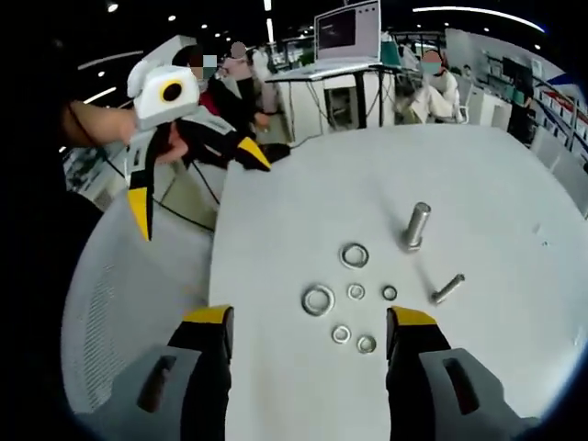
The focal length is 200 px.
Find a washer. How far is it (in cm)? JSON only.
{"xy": [315, 311], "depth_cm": 19.0}
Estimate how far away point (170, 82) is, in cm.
11.6
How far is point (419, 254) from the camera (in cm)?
20.9
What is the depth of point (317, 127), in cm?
159.2
